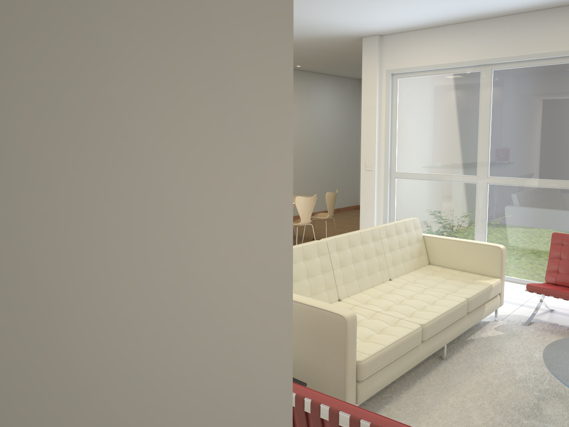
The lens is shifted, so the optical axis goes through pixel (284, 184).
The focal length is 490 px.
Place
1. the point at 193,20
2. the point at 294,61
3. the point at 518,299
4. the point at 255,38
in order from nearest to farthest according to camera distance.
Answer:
1. the point at 193,20
2. the point at 255,38
3. the point at 518,299
4. the point at 294,61

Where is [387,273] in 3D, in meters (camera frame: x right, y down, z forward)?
(0.94, 0.82, 4.50)

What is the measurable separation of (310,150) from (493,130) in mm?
5180

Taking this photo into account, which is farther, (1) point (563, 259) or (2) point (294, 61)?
(2) point (294, 61)

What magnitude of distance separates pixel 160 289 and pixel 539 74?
6.35 m

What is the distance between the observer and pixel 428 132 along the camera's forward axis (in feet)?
21.7

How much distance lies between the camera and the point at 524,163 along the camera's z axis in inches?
229

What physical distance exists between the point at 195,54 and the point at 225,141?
39 millimetres

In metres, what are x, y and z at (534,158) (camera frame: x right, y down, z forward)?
(2.93, -0.31, 5.75)

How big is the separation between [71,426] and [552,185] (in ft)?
20.7

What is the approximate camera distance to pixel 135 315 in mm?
190

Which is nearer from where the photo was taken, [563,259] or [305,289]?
[305,289]

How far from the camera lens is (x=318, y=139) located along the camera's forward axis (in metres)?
11.0

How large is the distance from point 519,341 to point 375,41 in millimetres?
4358

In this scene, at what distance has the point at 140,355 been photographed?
19 cm

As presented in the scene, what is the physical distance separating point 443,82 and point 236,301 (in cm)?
670

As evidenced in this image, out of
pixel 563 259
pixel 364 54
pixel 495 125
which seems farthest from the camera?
pixel 364 54

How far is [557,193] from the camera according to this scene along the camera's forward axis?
18.4 ft

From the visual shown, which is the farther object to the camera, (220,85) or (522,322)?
(522,322)

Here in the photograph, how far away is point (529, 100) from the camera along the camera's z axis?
5749mm

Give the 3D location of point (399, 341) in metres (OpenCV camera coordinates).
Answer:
(0.75, 1.02, 3.21)

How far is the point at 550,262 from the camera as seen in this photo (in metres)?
4.87

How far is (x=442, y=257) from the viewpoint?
197 inches
